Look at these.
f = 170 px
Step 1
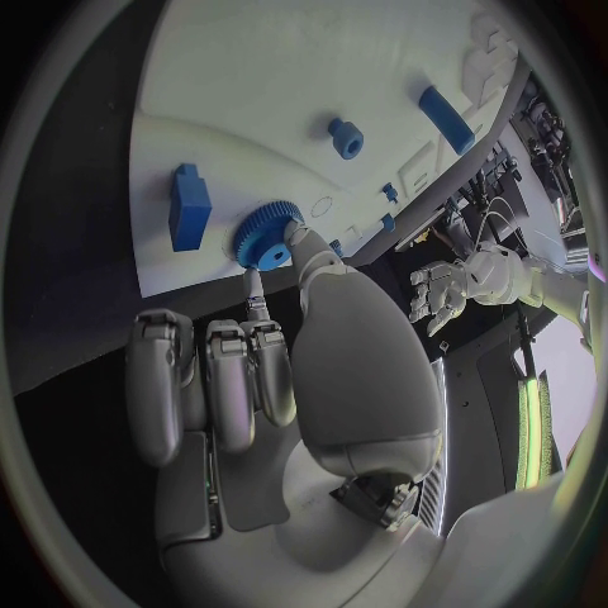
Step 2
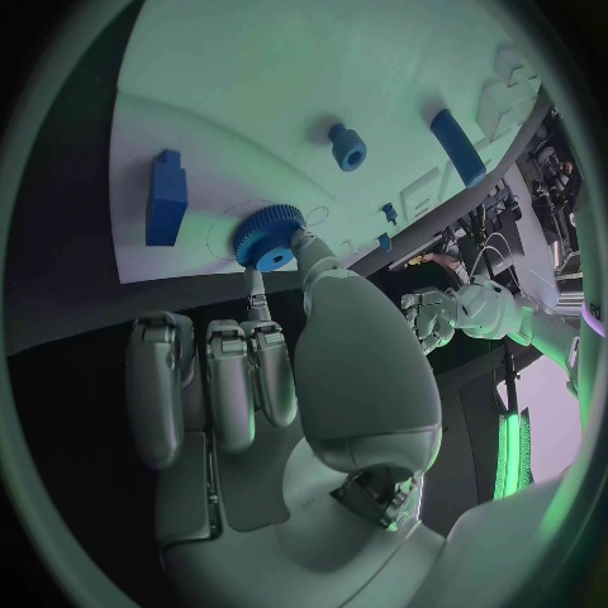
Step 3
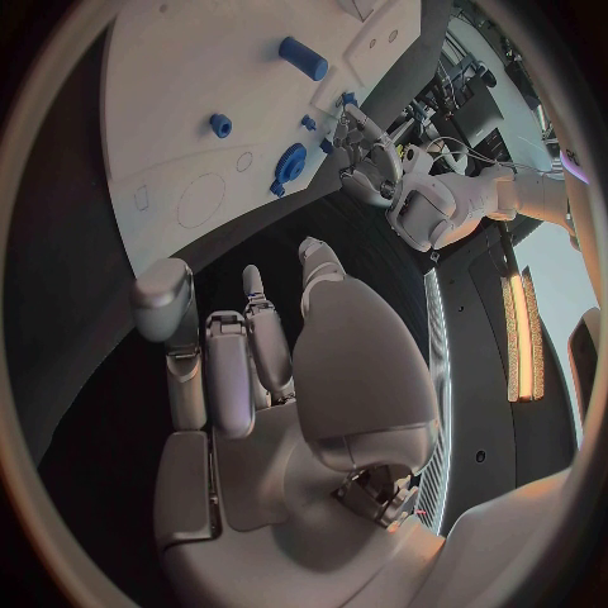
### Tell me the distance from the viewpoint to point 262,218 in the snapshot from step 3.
351 millimetres.

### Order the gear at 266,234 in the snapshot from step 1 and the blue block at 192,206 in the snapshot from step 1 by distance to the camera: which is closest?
The blue block.

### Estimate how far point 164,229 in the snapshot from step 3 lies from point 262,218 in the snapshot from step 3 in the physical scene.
241 millimetres.

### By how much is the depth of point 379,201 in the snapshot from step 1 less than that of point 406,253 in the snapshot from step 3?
1924 millimetres.

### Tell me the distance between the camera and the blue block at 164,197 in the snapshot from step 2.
40 millimetres.

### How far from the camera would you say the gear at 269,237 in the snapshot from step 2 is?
117 millimetres.

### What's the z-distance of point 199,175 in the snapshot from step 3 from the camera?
129 millimetres.

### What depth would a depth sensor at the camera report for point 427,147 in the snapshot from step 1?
125 millimetres.

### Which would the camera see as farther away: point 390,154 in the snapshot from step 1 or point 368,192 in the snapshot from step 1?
Point 368,192 in the snapshot from step 1.

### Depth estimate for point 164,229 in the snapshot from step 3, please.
135 millimetres.

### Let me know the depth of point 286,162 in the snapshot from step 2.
67 millimetres.

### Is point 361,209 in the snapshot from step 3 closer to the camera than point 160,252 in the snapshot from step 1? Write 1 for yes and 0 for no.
0

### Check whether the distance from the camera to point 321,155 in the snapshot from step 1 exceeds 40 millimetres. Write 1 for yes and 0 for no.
1

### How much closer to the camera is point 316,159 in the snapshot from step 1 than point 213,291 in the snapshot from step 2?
119 millimetres.

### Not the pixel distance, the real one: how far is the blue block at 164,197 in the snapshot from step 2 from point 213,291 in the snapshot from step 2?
172 millimetres.

